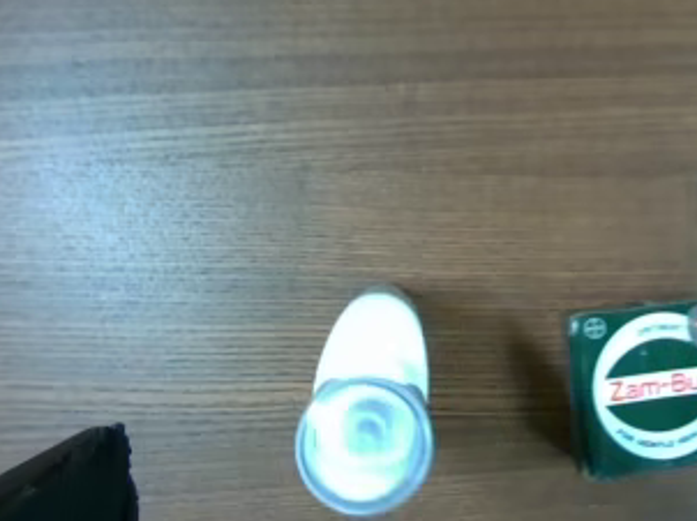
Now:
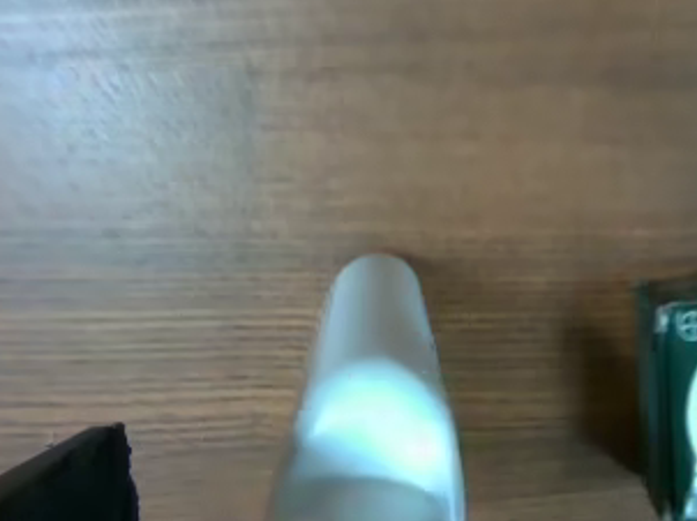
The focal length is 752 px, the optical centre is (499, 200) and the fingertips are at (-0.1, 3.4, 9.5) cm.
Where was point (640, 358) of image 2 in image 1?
[566, 363]
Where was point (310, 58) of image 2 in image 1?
[343, 159]
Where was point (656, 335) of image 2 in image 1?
[571, 337]
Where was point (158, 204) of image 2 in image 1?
[238, 251]
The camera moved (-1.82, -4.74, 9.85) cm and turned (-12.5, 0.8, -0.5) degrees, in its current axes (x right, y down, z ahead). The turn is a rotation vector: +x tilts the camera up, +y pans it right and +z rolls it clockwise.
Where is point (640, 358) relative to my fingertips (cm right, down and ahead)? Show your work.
In image 1: (566, 363)
Lens distortion: small
Corrected for the turn = (566, 363) rotated by (12.5, -0.8, 0.5) degrees = (553, 197)
Disparity in y = 197 - 358 = -161 px
Pixels from centre = 197 - 200 = -3 px
Depth = (focal length * move down - pixels from centre * move ahead) / disparity = (752 * (-4.74) - (-3) * 9.85) / (-161) = (-3564.48 - (-29.55)) / (-161) = -3534.93 / (-161) = 22.0 cm
Right of the camera = (x - centre x) * depth / focal length = (640 - 499) * 22.0 / 752 = 4.1 cm
Down from the camera = (y - centre y) * depth / focal length = (358 - 200) * 22.0 / 752 = 4.6 cm
Offset = (right, down, depth) - fingertips = (4.1, 4.6, 22.0) - (-0.1, 3.4, 9.5) = (4.2, 1.2, 12.5) cm
Between the fingers? no
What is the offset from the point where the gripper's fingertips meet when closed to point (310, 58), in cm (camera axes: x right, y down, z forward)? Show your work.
In image 1: (343, 159)
Lens distortion: small
Corrected for the turn = (343, 159) rotated by (12.5, -0.8, 0.5) degrees = (327, -12)
Disparity in y = -12 - 58 = -70 px
Pixels from centre = -12 - 200 = -212 px
Depth = (focal length * move down - pixels from centre * move ahead) / disparity = (752 * (-4.74) - (-212) * 9.85) / (-70) = (-3564.48 - (-2088.2)) / (-70) = -1476.28 / (-70) = 21.1 cm
Right of the camera = (x - centre x) * depth / focal length = (310 - 499) * 21.1 / 752 = -5.3 cm
Down from the camera = (y - centre y) * depth / focal length = (58 - 200) * 21.1 / 752 = -4.0 cm
Offset = (right, down, depth) - fingertips = (-5.3, -4.0, 21.1) - (-0.1, 3.4, 9.5) = (-5.2, -7.4, 11.6) cm
Between the fingers? no
